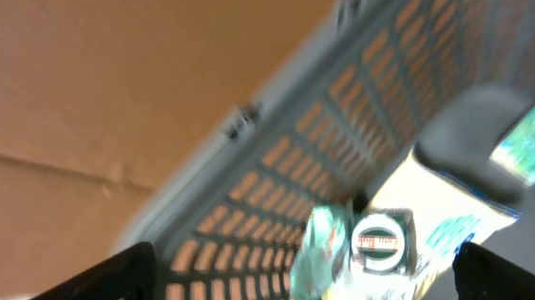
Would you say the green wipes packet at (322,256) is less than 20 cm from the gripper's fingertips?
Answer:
no
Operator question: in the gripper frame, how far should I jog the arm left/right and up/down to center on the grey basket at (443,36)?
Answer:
right by 12.5 cm / up by 4.4 cm
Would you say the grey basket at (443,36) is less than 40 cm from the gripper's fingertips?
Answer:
yes
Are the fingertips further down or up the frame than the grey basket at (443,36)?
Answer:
down
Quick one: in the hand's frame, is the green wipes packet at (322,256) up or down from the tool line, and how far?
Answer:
down by 19.3 cm
